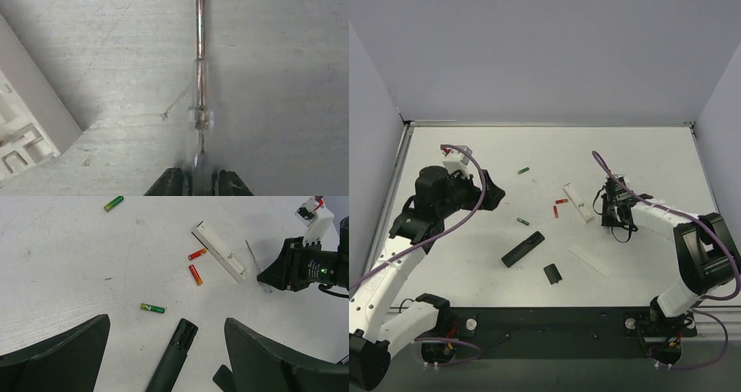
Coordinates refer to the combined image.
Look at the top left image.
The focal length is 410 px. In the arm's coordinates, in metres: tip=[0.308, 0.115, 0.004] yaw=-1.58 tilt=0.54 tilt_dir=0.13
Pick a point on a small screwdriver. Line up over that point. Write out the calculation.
Small screwdriver: at (200, 14)
Where the gripper would land: (199, 177)
Gap right in the image ~ 0.000 m
Gap up in the image ~ 0.057 m
Image right, in the arm's axes = (cos(yaw), sin(yaw)) = (cos(-1.58), sin(-1.58)) = (-0.009, -1.000)
Image up, in the arm's axes = (-sin(yaw), cos(yaw)) = (1.000, -0.009)
Move = gap right * image right + gap up * image up = 0.000 * (-0.009, -1.000) + 0.057 * (1.000, -0.009) = (0.057, -0.001) m
Goal = tip + move = (0.308, 0.115) + (0.057, -0.001) = (0.365, 0.114) m
Length of the move = sqrt(0.057**2 + (-0.001)**2) = 0.057 m
Already lined up (within 0.02 m)? 0.057 >= 0.02, so no
